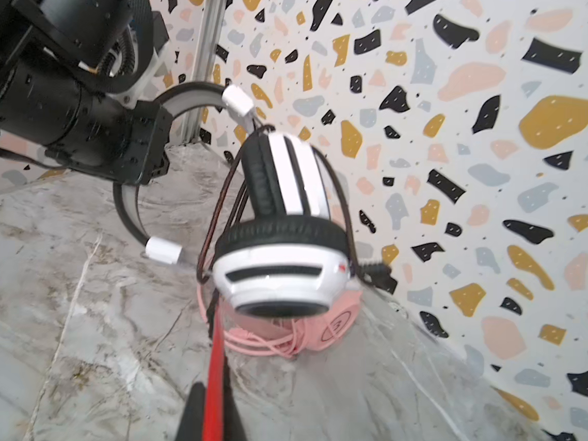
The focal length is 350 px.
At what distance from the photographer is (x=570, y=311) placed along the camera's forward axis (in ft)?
1.843

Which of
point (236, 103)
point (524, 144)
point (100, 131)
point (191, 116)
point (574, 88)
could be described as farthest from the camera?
point (191, 116)

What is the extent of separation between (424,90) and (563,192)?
0.205 metres

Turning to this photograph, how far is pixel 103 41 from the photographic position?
7.67 inches

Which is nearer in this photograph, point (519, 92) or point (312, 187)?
point (312, 187)

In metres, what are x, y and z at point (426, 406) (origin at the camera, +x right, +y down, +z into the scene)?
(0.166, 0.231, 0.537)

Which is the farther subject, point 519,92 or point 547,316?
point 547,316

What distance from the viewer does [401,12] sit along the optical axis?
54.3cm

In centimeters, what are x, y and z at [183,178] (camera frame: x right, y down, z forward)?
(-23.1, -8.2, 68.5)

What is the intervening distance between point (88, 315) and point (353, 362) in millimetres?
371

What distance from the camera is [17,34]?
162 mm

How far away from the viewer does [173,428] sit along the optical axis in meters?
0.368

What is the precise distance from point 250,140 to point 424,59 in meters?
0.384

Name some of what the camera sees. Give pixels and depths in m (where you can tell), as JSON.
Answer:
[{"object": "headband", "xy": [128, 209]}, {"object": "pink headset", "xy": [327, 328], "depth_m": 0.466}, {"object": "taut cable", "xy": [218, 361]}]

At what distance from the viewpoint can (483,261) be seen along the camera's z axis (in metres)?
0.597

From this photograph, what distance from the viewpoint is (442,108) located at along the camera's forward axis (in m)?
0.559

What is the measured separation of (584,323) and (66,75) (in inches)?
25.77

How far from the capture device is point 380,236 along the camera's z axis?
0.672m
